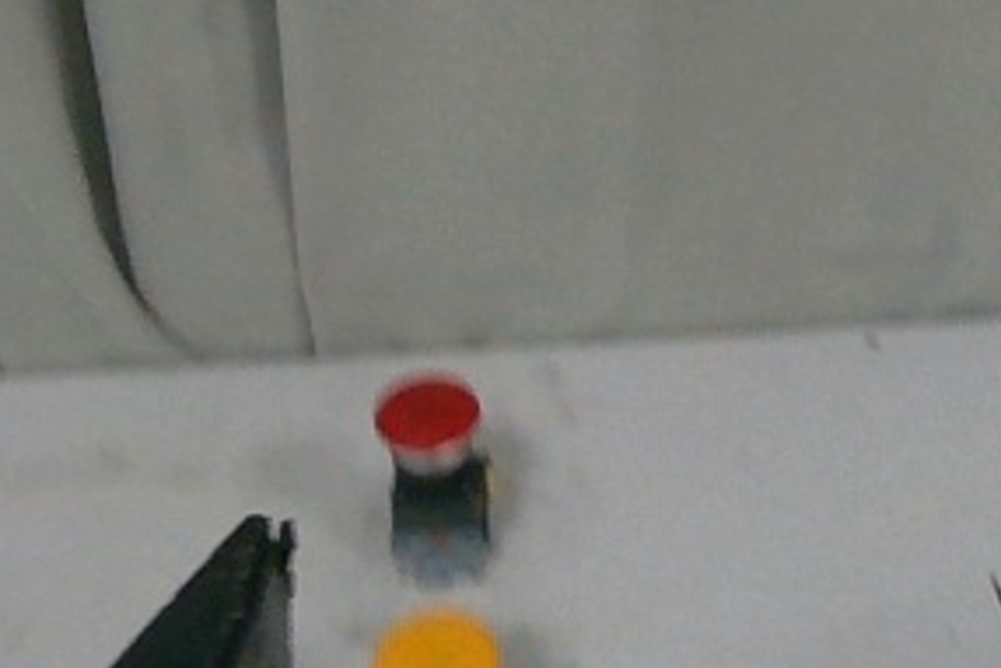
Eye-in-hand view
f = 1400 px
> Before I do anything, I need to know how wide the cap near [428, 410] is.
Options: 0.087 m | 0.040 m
0.040 m
